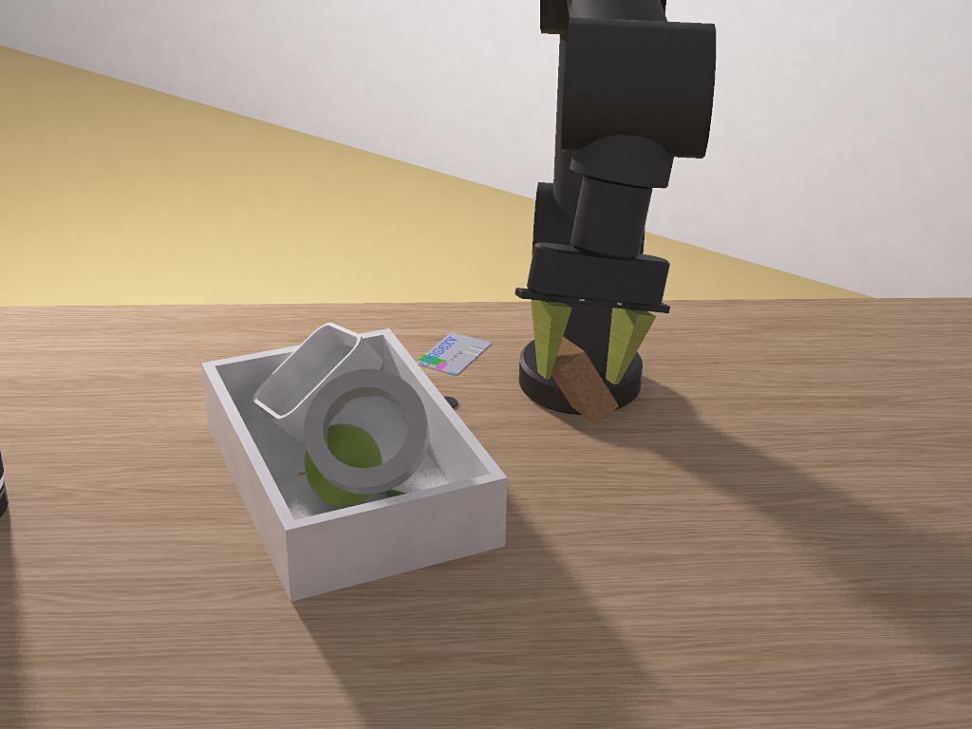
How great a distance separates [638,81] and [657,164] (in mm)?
68

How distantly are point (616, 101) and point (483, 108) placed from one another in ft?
10.479

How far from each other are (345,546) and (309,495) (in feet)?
0.477

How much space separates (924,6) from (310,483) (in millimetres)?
2522

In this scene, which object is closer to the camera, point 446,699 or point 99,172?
point 446,699

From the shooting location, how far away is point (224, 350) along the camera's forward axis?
4.833 ft

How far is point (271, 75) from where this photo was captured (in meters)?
4.596

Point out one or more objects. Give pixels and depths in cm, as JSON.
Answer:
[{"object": "box", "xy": [582, 383], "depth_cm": 103.3}]

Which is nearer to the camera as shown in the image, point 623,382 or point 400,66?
point 623,382

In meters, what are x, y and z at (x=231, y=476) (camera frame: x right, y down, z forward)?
(-0.248, 0.108, 1.256)

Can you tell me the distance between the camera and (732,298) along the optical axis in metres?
3.521

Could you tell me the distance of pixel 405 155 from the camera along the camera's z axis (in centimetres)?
436.5

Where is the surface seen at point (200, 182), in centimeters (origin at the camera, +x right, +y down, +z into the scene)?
(-92.3, -58.8, 418.2)

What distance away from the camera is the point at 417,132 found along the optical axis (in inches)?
169.06

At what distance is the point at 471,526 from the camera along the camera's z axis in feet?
3.739

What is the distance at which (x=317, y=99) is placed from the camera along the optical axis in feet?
14.790

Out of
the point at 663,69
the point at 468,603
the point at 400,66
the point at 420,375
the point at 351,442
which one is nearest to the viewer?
the point at 663,69

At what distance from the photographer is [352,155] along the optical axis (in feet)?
14.523
